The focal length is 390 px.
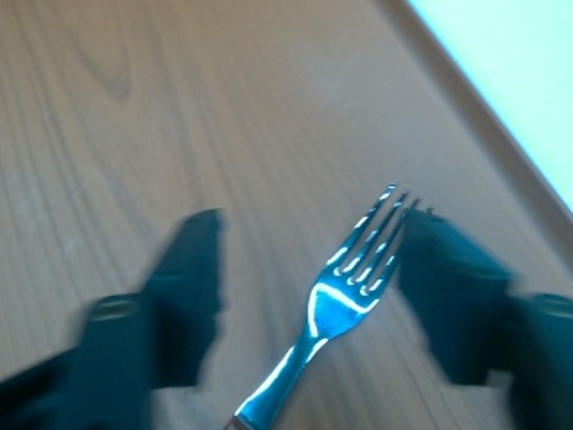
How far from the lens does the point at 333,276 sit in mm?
162

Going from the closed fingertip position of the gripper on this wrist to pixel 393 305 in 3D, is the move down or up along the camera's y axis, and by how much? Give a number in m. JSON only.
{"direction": "down", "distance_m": 0.030}

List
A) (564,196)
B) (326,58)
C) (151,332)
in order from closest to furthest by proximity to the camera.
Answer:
(151,332), (564,196), (326,58)

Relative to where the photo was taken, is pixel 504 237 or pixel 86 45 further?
pixel 86 45

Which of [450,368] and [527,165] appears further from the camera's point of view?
[527,165]

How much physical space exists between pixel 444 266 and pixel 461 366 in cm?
2.0

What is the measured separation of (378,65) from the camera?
0.646 ft

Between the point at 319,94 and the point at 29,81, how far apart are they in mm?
151

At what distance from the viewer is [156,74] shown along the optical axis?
19.8 centimetres

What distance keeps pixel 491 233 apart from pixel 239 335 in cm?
11.4

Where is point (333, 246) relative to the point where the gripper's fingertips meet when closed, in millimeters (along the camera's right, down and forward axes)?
(15, 7, 54)

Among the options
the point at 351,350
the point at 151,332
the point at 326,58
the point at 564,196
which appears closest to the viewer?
the point at 151,332

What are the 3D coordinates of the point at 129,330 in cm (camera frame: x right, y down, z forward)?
(-2.5, 1.9, 6.1)

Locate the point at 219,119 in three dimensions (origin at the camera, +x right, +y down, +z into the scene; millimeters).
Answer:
(-33, -47, 189)

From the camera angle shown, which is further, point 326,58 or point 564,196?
point 326,58

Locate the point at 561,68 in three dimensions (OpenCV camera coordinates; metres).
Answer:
(0.139, -0.074, 0.199)

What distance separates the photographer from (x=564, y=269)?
0.160 metres

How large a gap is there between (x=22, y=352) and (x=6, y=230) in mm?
55

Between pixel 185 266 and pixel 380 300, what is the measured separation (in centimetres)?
10.4

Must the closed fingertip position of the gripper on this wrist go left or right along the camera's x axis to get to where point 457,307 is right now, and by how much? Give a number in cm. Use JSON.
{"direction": "right", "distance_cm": 2.8}

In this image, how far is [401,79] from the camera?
0.194m

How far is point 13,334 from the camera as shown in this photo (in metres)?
0.155

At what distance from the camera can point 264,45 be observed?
20.3cm

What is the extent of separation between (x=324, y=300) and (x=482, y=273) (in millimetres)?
91

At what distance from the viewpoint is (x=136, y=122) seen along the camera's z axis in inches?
7.43

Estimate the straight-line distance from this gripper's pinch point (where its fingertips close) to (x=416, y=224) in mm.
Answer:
32

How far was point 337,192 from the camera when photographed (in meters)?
0.175
